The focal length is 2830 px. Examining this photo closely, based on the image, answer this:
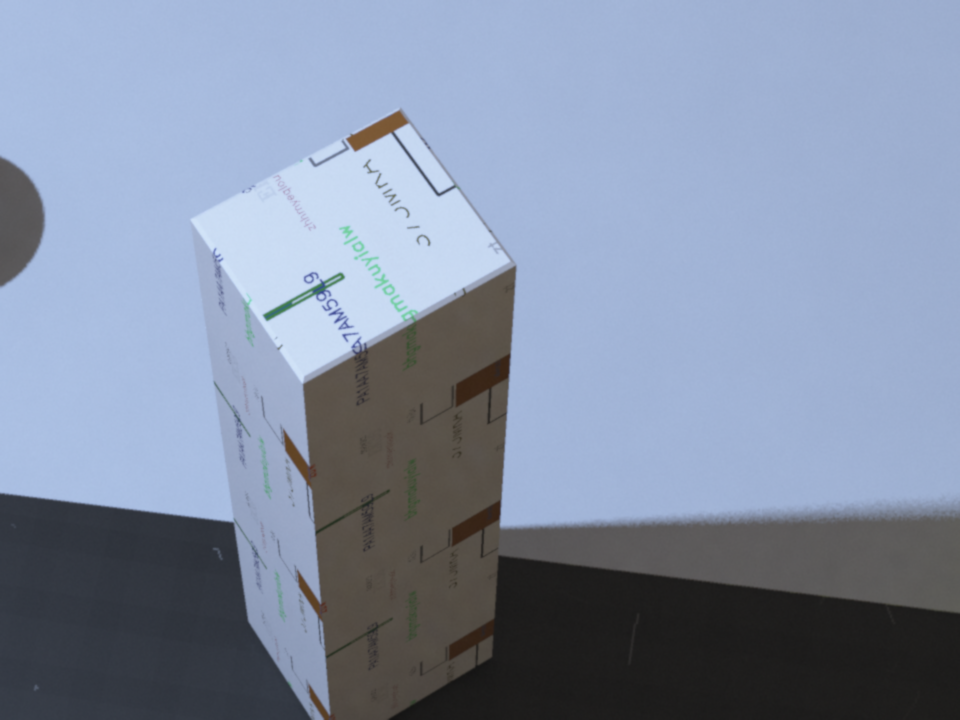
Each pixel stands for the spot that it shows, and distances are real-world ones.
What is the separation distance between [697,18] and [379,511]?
0.247m

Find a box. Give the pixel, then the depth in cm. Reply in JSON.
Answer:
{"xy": [362, 415], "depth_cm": 51.4}

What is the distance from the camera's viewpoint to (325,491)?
53.2cm

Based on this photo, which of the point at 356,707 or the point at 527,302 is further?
the point at 527,302

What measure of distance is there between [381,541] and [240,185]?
7.28 inches

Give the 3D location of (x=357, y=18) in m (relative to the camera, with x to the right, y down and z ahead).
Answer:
(-0.033, -0.091, 0.754)

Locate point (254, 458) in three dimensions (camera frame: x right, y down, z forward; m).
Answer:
(-0.045, 0.020, 0.563)

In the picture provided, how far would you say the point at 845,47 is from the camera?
753 millimetres

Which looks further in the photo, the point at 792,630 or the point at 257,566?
the point at 792,630

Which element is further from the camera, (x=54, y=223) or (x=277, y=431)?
(x=54, y=223)

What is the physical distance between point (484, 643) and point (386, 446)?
139mm

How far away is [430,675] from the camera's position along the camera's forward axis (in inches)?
25.86

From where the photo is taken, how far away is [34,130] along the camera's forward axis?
737 millimetres

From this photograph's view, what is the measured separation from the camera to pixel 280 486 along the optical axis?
553mm

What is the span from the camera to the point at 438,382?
0.522 m

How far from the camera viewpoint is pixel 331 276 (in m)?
0.497

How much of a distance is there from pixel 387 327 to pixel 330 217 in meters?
0.024

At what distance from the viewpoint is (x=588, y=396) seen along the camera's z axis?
2.312ft
